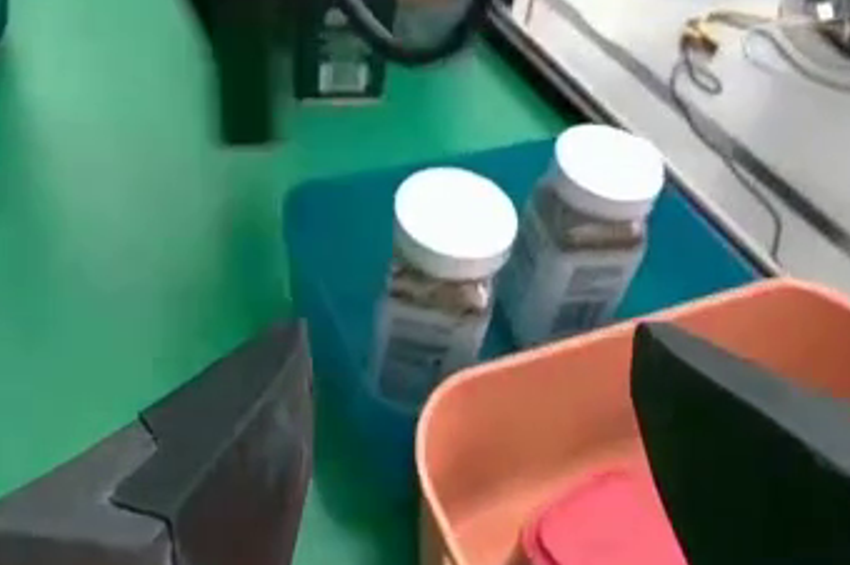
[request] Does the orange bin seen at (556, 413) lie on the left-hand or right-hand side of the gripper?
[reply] right
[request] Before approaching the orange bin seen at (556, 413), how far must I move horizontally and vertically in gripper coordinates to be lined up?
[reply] 4.7cm right / 12.6cm down
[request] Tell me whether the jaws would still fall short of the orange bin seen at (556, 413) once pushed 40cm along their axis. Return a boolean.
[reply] false
